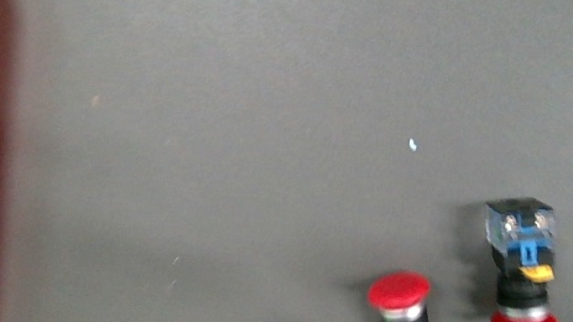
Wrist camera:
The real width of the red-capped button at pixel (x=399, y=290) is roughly 0.04 m.
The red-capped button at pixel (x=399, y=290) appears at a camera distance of 0.30 m.
